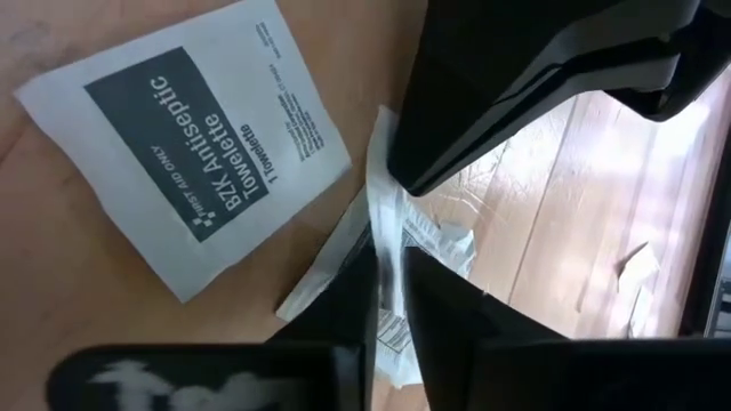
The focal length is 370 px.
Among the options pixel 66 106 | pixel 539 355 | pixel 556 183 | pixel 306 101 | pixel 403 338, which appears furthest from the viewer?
pixel 556 183

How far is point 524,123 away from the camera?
0.354 feet

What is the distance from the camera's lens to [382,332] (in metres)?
0.12

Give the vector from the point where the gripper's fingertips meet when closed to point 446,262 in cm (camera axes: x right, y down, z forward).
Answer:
(2.0, 0.3, 2.9)

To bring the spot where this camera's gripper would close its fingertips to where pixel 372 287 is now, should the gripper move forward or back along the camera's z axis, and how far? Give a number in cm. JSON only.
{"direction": "back", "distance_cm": 2.8}

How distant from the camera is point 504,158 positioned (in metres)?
0.16

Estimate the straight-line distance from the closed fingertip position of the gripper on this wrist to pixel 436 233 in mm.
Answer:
30

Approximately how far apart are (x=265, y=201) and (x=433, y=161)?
0.05 meters

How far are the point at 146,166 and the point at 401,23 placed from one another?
83 millimetres

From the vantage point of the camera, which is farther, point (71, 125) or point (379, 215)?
point (379, 215)

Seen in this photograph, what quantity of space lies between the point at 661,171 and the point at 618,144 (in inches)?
4.02

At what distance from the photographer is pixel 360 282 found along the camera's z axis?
0.263ft

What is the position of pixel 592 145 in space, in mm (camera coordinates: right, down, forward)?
(129, -33, 210)

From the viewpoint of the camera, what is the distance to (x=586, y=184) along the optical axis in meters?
0.21

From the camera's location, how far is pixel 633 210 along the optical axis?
264 millimetres

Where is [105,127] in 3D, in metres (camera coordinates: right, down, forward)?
(-0.049, -0.015, 0.070)

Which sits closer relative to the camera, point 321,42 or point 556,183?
point 321,42

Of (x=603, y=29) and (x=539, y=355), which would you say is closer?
(x=539, y=355)

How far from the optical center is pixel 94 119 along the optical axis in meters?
0.07

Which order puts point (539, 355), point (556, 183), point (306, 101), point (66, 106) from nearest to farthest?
point (539, 355) → point (66, 106) → point (306, 101) → point (556, 183)

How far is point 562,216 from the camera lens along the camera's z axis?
19.6 cm

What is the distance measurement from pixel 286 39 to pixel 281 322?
73 millimetres

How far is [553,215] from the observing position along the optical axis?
0.621 feet

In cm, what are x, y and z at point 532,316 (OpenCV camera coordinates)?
(8.5, 5.7, 18.7)

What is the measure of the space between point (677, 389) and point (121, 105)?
9.3cm

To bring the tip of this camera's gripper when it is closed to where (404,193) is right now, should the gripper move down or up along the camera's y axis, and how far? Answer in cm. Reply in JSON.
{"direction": "up", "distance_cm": 2.2}

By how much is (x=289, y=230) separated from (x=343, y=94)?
1.58 inches
